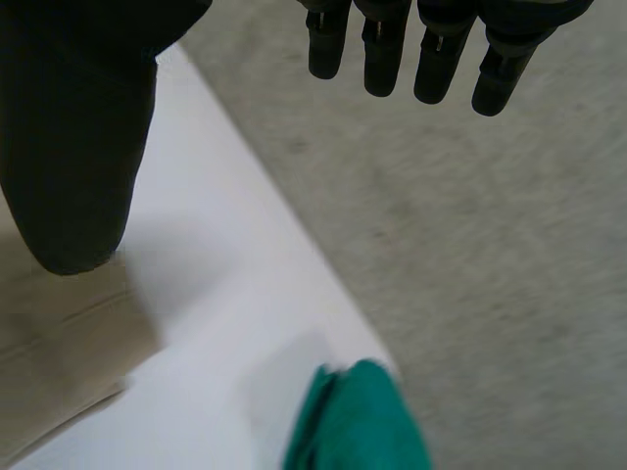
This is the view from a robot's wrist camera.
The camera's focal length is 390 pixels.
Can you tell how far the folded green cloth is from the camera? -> 32.1 cm
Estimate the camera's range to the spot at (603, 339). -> 61.8 cm
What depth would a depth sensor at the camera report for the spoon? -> I don't see the spoon anywhere in the frame.
